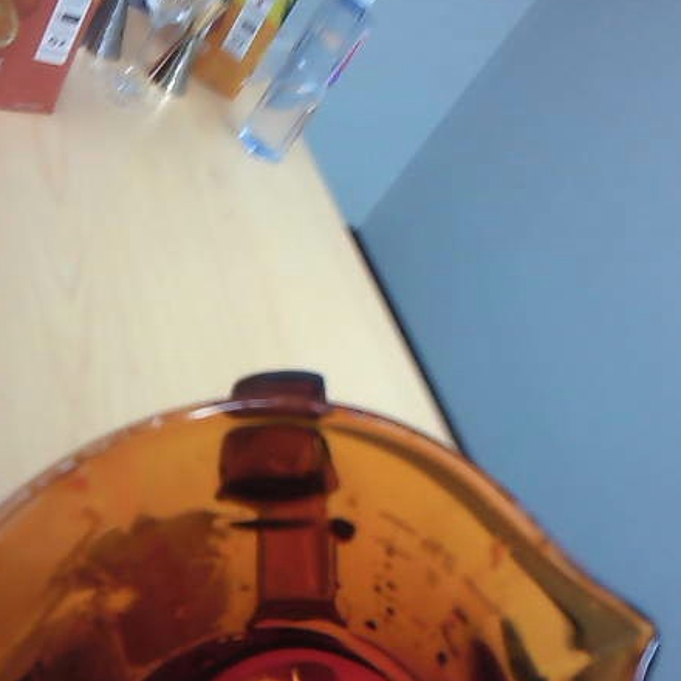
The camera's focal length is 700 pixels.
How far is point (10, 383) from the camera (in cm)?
44.2
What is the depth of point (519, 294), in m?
2.031
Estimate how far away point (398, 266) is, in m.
2.487
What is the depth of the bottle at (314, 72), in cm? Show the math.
True size ≈ 5.9 cm
Edge pixels: (289, 55), (332, 84)
Apparent size = sqrt((332 - 289)^2 + (84 - 55)^2) = 52 px
Depth = focal length * true size / apparent size = 700 * 5.9 / 52 = 79.4 cm
